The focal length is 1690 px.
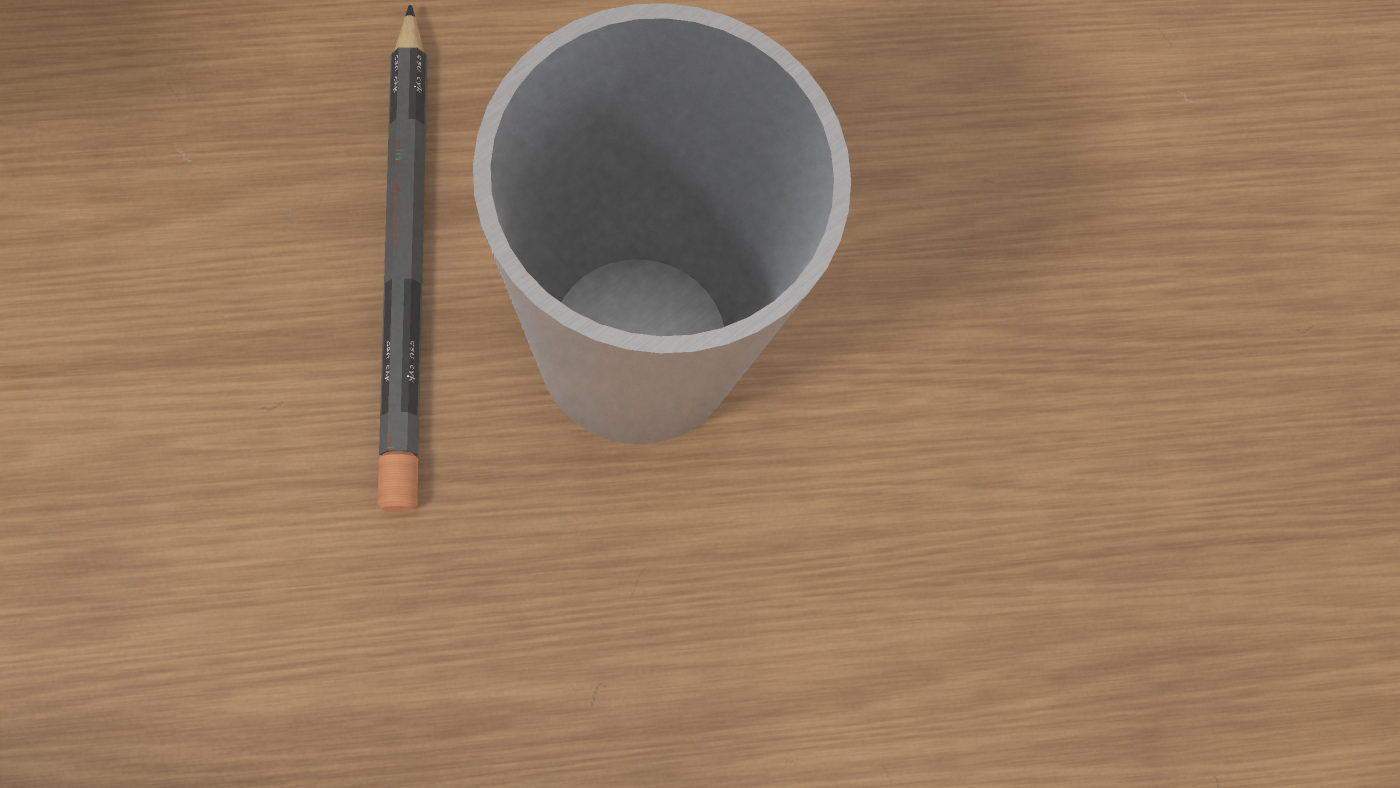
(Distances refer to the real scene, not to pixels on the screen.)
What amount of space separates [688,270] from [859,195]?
47 mm

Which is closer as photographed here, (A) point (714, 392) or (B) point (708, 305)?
(A) point (714, 392)

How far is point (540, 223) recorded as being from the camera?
0.342 metres

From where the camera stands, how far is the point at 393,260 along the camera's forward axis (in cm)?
37.9

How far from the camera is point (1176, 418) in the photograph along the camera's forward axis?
39.2cm

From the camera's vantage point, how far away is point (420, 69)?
1.294 feet

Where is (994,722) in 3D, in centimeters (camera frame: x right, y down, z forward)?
(6.4, 7.2, 36.9)

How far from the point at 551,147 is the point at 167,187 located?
11.3cm

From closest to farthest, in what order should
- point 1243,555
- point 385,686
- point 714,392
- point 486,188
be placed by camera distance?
1. point 486,188
2. point 714,392
3. point 385,686
4. point 1243,555

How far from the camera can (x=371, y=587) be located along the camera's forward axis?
366mm

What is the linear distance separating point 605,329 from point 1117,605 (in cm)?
15.6

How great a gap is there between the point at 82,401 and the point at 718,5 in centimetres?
17.5

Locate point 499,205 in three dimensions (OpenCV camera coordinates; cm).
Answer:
(-3.5, -3.3, 29.9)

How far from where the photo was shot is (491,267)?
0.389 m

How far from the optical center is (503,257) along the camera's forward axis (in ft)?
0.937

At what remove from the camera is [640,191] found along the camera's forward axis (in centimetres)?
35.9
